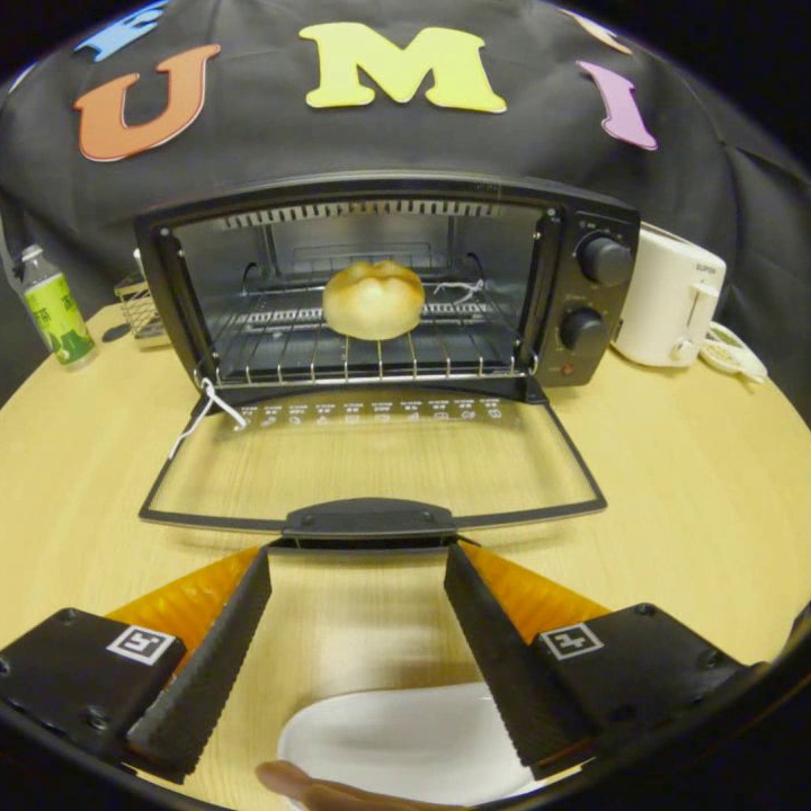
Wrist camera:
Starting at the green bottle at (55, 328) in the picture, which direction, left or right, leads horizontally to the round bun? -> Right
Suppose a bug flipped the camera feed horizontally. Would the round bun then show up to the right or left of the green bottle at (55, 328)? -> Left
